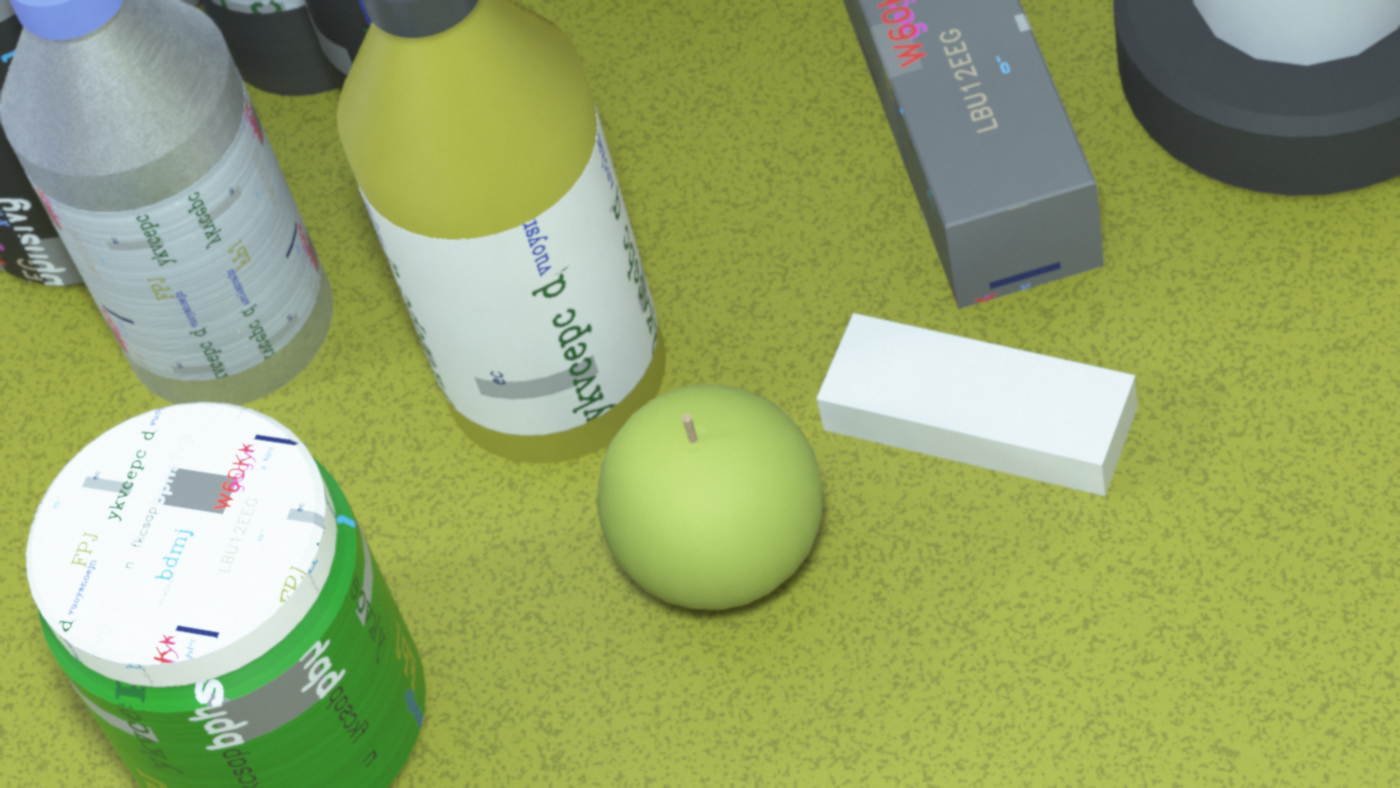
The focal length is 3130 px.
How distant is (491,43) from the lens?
0.784 metres

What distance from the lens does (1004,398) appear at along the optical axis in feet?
2.833

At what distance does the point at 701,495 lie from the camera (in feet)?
2.679

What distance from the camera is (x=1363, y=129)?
877mm

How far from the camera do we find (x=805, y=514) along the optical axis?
0.829 meters

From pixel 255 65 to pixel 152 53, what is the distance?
154 millimetres

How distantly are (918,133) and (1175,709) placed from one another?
183 mm

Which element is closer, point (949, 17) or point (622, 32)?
point (949, 17)

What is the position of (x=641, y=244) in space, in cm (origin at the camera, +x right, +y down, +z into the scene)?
(-1.7, -4.5, 93.5)

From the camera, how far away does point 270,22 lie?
0.962 meters

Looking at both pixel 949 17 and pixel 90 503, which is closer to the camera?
pixel 90 503

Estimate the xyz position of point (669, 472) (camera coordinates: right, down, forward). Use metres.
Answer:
(-0.008, 0.021, 0.820)

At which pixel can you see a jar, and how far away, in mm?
(224, 608), 761 mm

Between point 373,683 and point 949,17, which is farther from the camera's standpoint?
point 949,17

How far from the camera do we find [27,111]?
837 millimetres

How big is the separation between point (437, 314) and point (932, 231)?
0.508 feet

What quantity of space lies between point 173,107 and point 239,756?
6.90 inches

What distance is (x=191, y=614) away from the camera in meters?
0.762
